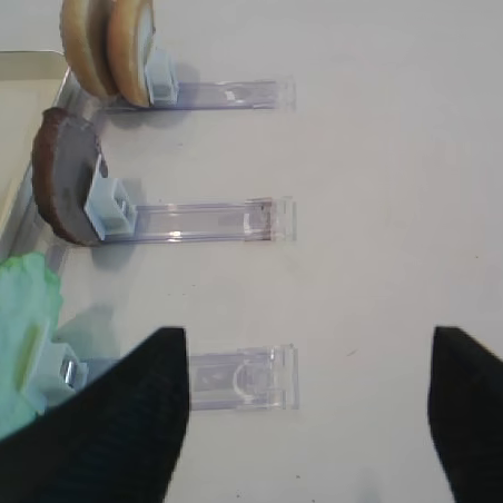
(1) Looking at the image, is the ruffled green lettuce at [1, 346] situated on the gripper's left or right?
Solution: Left.
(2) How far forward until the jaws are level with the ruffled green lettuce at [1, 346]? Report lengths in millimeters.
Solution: 125 mm ahead.
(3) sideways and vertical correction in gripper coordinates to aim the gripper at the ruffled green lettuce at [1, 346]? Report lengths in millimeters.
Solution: The gripper should go 148 mm left and 73 mm down.
